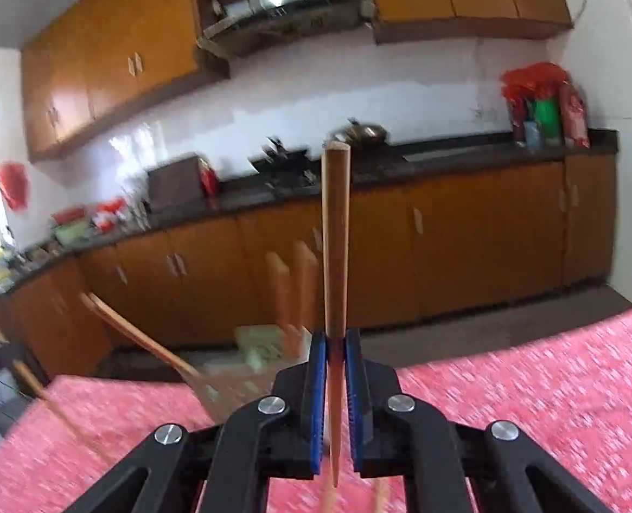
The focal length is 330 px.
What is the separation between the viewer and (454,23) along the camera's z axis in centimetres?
120.7

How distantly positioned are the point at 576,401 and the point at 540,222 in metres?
1.22

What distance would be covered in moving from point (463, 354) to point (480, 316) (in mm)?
293

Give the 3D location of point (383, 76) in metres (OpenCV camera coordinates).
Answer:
(0.349, -0.968, 1.585)

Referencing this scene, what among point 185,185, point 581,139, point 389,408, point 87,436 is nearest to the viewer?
point 389,408

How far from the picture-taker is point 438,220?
1292 millimetres

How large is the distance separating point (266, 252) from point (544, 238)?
1248 millimetres

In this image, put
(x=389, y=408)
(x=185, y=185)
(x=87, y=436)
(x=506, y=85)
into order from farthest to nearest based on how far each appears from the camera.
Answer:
(x=185, y=185)
(x=506, y=85)
(x=87, y=436)
(x=389, y=408)

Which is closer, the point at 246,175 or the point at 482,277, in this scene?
the point at 482,277

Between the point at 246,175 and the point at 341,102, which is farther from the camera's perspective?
the point at 246,175

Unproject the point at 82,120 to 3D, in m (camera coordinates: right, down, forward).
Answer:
(-1.387, -0.793, 1.498)

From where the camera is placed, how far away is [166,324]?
1.63 meters

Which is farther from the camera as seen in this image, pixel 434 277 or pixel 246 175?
pixel 246 175

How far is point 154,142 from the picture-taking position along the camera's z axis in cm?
186.0

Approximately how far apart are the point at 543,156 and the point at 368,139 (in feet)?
2.55

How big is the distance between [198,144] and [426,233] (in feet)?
4.54

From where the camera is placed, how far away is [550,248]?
49.42 inches

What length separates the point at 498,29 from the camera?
4.109 ft

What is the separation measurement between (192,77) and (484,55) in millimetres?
1581

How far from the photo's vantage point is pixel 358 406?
0.237ft

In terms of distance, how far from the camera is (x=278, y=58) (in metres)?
1.62

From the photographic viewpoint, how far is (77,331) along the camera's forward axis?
148.1 centimetres

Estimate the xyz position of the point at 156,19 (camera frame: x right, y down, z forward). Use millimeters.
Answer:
(-853, -1225, 1270)
